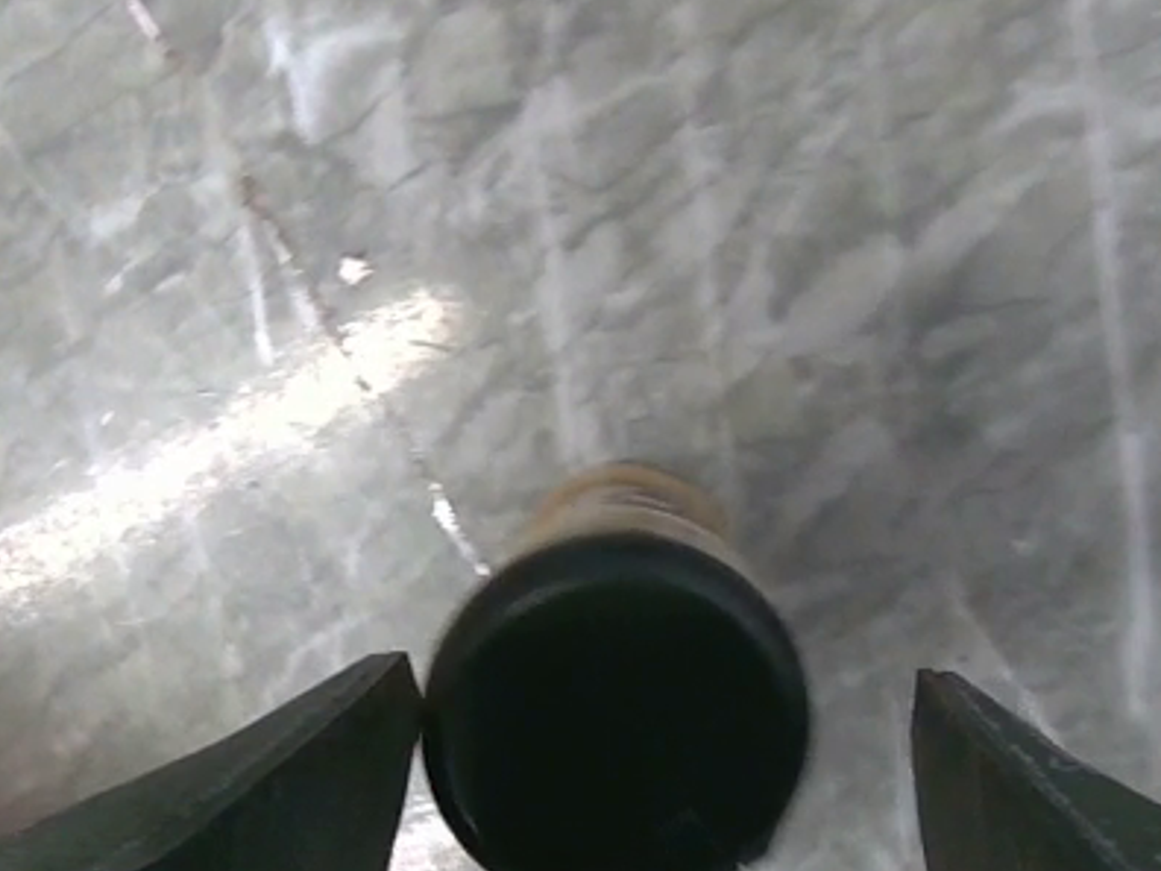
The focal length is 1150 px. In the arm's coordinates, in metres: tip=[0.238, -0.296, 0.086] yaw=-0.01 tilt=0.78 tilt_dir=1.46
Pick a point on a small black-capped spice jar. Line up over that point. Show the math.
Small black-capped spice jar: at (617, 699)
Where the gripper would land: (662, 689)
Offset right in the image ≈ -0.006 m
Offset up in the image ≈ 0.007 m
Image right, in the arm's axes = (cos(yaw), sin(yaw)) = (cos(-0.01), sin(-0.01)) = (1.000, -0.010)
Image up, in the arm's axes = (-sin(yaw), cos(yaw)) = (0.010, 1.000)
Move = offset right × image right + offset up × image up = -0.006 × (1.000, -0.010) + 0.007 × (0.010, 1.000) = (-0.006, 0.007) m
Goal = tip + move = (0.238, -0.296) + (-0.006, 0.007) = (0.232, -0.289) m
Length of the move = √((-0.006)² + 0.007²) = 0.009 m
Lined up to begin with (within 0.02 m)? 0.009 < 0.02, so yes
